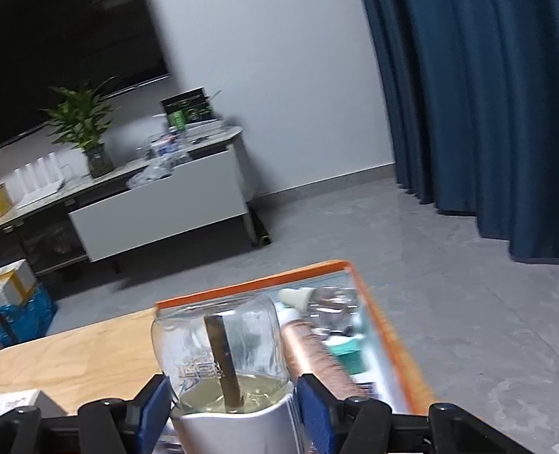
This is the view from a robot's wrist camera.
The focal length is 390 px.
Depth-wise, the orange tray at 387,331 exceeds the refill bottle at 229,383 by 0.22 meters.
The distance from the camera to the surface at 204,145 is 1.37 meters.
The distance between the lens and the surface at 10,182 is 1.55 meters.
